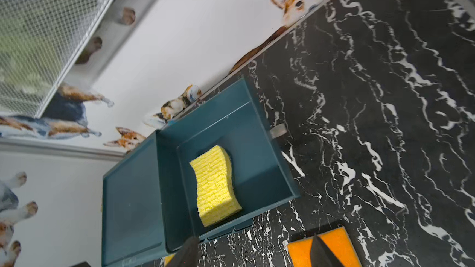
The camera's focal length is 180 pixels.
Question: Please report the distance between the lens and the orange sponge near x=336, y=238.
Answer: That's 12.7 inches.

Question: How much left-right adjustment before the fingers are lined up with the yellow sponge near x=217, y=204?
Answer: Maybe 2.4 inches left.

Question: Give me the side offset to the orange sponge near x=336, y=238, measured from the fingertips.
Answer: 5.6 inches right or so.

Question: how far is the yellow sponge near x=217, y=204 in front of gripper along the direction its pointing
Answer: Around 6.1 inches forward.

